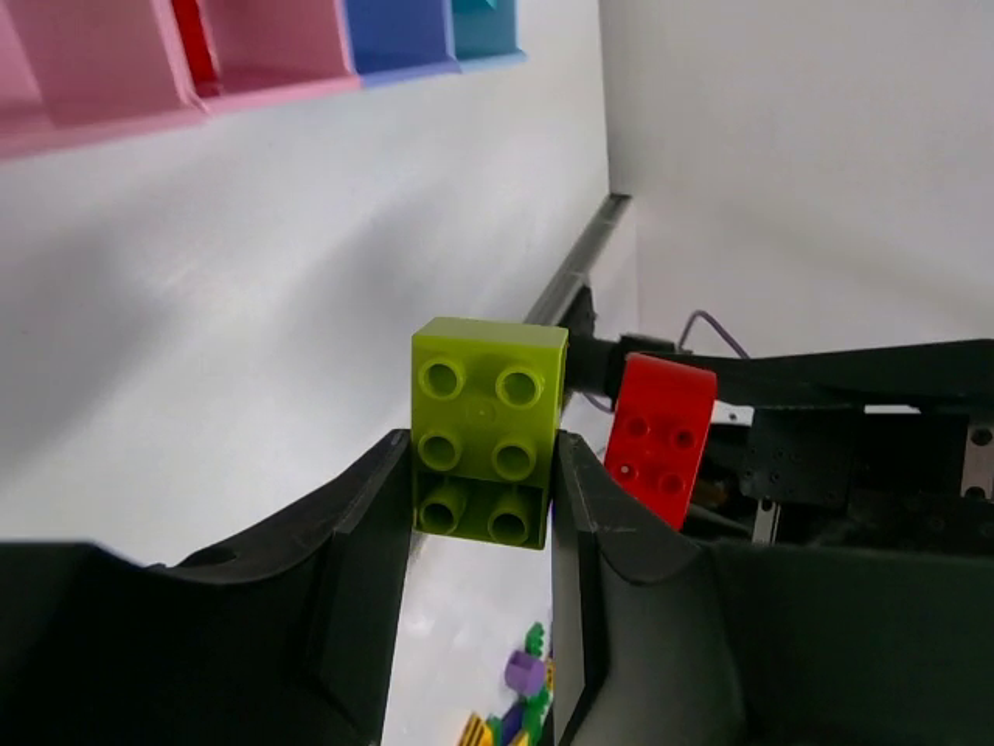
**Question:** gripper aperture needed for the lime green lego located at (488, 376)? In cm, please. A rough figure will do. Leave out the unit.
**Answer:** 3

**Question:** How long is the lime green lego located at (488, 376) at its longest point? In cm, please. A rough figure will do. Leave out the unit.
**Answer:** 5

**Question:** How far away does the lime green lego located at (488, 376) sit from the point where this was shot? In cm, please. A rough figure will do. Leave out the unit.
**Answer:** 13

